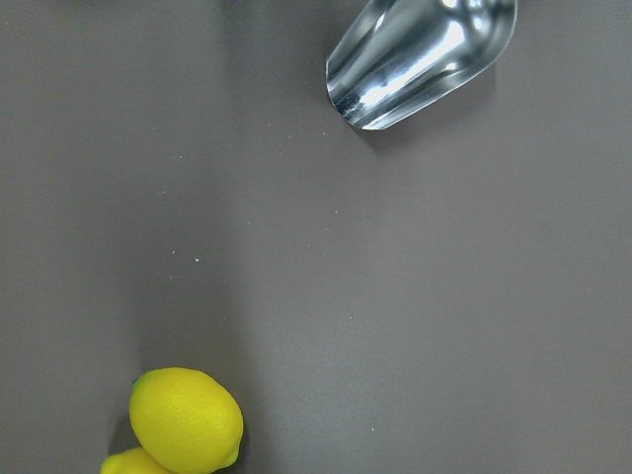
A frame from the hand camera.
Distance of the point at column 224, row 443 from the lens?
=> approximately 0.318 meters
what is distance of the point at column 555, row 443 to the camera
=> approximately 0.372 meters
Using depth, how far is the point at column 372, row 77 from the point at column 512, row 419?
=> approximately 0.293 meters
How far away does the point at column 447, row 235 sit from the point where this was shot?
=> approximately 0.364 meters
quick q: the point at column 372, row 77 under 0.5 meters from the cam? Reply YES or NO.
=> YES
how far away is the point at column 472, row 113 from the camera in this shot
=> approximately 0.361 meters
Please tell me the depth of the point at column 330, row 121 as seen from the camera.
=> approximately 0.360 meters
